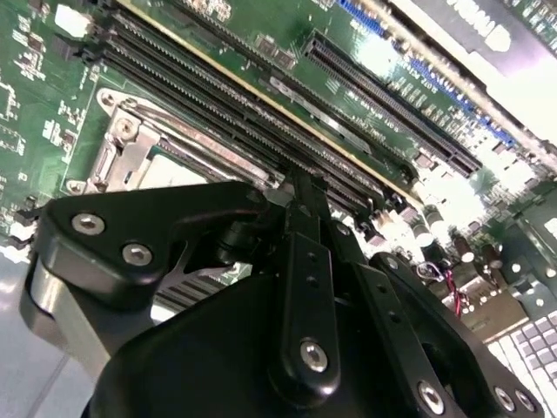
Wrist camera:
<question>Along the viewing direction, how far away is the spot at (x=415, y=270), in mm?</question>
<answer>It's roughly 188 mm from the lens.</answer>
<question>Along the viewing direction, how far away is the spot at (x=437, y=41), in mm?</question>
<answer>It's roughly 65 mm from the lens.</answer>
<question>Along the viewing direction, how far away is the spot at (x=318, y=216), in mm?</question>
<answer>It's roughly 127 mm from the lens.</answer>
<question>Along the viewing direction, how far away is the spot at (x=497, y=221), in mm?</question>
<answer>It's roughly 171 mm from the lens.</answer>
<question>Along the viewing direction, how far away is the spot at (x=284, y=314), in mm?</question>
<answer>It's roughly 70 mm from the lens.</answer>
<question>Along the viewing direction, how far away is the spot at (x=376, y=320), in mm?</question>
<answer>It's roughly 80 mm from the lens.</answer>
